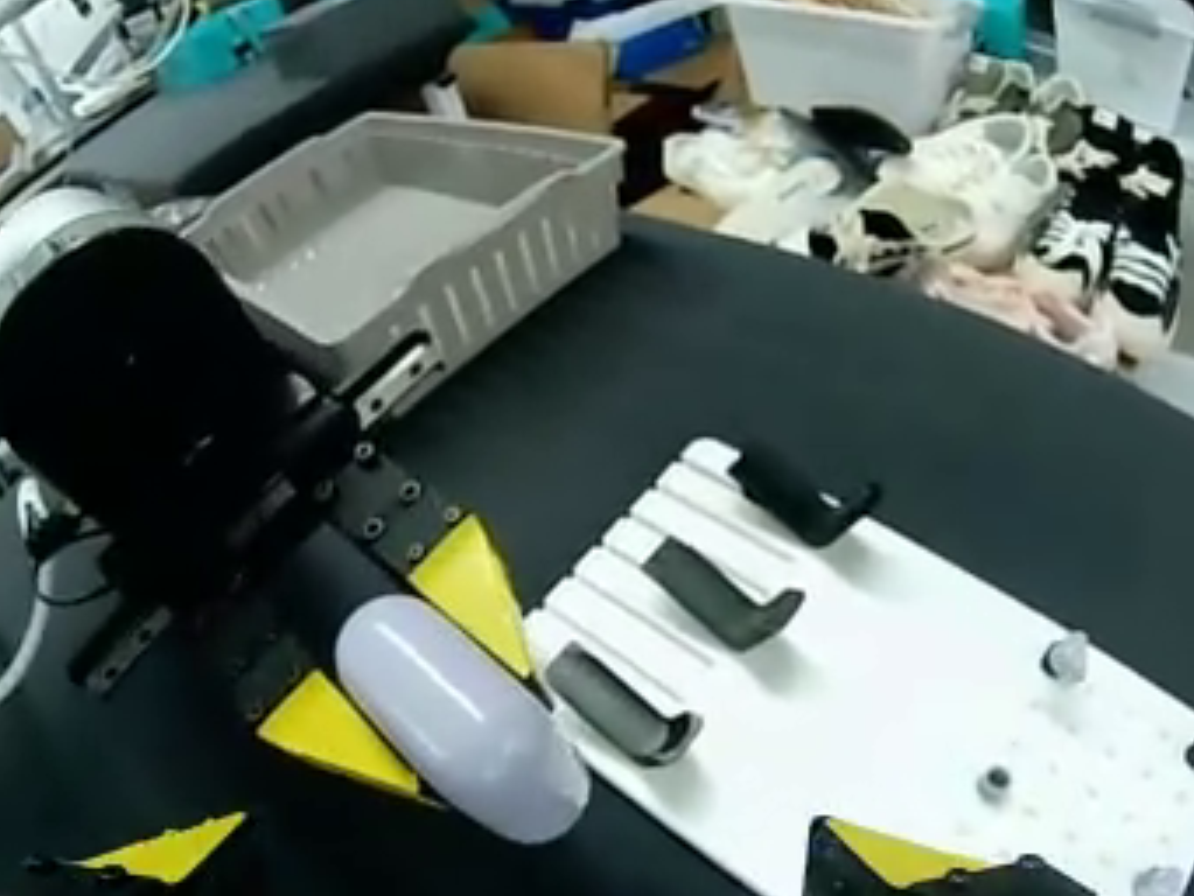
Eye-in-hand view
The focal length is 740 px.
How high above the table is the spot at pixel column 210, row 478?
17.3cm.

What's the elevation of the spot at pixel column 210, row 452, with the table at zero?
17.5cm.

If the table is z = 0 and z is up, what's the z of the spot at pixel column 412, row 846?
0.0cm.

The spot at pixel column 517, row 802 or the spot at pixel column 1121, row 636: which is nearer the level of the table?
The spot at pixel column 1121, row 636.

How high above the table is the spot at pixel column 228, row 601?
16.0cm.

